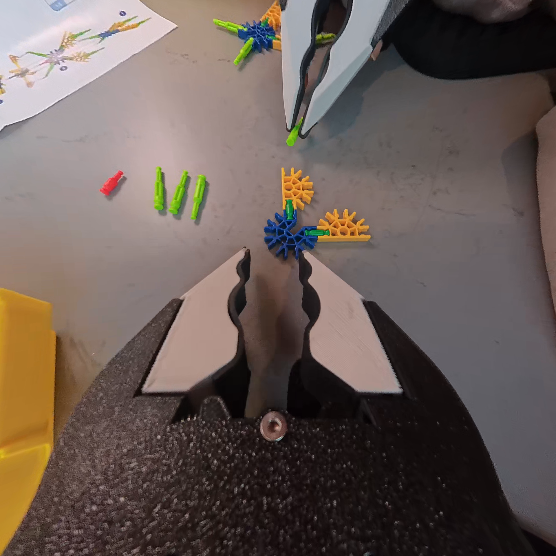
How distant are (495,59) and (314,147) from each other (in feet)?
0.646

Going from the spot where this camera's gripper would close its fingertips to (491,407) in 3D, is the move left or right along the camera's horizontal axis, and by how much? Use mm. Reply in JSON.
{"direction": "right", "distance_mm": 127}

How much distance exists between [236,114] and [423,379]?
23.6cm

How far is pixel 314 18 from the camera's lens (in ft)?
0.490

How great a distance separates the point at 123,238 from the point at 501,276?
270 millimetres

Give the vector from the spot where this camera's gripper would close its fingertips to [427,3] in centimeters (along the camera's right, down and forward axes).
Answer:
(14.5, -25.2, 7.4)

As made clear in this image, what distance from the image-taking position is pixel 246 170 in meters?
0.188

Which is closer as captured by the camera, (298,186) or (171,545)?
(171,545)

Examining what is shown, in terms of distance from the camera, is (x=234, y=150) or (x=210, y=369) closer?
(x=210, y=369)

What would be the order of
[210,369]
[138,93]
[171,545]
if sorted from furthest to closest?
[138,93], [210,369], [171,545]

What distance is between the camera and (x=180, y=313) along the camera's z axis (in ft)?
0.288

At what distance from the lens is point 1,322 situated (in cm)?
9.7

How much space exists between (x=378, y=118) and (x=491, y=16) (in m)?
0.135

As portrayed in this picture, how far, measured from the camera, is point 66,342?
14.4cm

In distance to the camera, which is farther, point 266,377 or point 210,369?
point 266,377

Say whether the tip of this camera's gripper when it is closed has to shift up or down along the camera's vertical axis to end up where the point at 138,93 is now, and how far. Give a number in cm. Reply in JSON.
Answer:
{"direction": "up", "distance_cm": 15.2}

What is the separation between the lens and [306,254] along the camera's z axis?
130 millimetres

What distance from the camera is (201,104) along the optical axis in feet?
0.684

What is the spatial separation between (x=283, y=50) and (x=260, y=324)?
0.188 metres

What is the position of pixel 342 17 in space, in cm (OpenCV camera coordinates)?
(7.0, -28.1, 25.2)

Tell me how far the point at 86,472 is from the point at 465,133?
0.308 m

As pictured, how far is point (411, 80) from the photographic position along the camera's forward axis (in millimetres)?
225

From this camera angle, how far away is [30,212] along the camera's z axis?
0.560 ft

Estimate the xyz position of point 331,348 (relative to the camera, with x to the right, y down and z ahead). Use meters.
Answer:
(0.017, 0.023, 0.075)

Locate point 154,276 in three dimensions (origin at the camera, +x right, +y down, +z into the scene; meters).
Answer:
(-0.084, -0.001, 0.159)

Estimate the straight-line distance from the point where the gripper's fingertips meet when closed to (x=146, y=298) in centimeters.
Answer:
9.1

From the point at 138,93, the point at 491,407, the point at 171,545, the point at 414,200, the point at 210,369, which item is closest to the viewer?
the point at 171,545
